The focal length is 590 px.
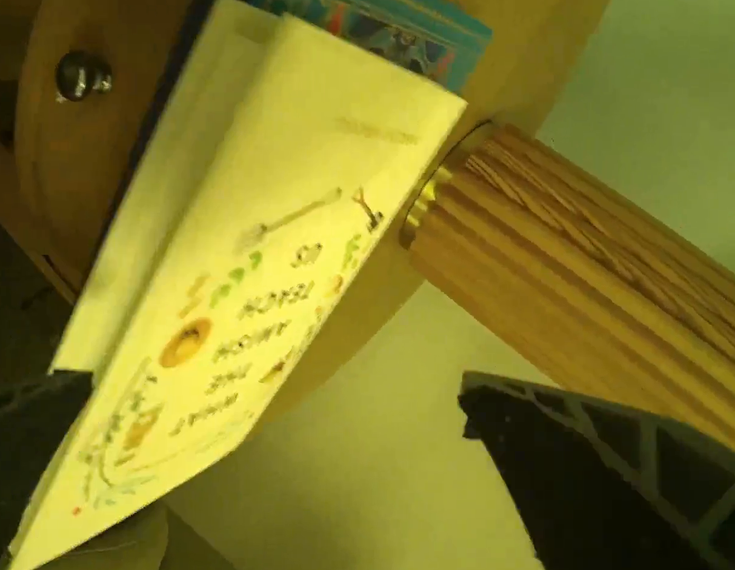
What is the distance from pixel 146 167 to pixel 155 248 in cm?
1.9

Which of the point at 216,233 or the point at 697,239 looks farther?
the point at 697,239

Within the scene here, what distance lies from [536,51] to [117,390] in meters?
0.347

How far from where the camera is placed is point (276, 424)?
1.144 m

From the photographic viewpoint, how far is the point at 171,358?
6.53 inches

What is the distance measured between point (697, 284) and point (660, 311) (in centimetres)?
2.9

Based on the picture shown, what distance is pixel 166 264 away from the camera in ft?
0.438

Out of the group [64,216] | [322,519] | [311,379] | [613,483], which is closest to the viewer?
[613,483]

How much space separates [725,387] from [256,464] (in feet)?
3.073

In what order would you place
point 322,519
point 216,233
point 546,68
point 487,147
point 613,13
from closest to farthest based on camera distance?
point 216,233 → point 487,147 → point 546,68 → point 613,13 → point 322,519

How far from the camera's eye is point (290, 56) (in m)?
0.122

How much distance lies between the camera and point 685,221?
78.4 cm

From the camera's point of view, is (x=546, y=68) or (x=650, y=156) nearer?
(x=546, y=68)

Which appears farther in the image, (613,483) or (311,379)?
(311,379)

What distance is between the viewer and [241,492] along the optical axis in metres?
1.102

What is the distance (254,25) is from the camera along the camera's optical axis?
0.115 m

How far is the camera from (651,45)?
0.621 meters

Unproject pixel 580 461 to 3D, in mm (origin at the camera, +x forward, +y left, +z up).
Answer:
(82, -29, -24)

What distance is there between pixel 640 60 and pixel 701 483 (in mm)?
687

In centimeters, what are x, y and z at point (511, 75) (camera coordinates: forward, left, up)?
(37.4, -9.4, 13.2)

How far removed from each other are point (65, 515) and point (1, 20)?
2.014ft

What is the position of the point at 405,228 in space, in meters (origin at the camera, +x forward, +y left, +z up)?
(0.394, -0.027, 0.036)

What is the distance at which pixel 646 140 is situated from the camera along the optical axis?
2.392 feet
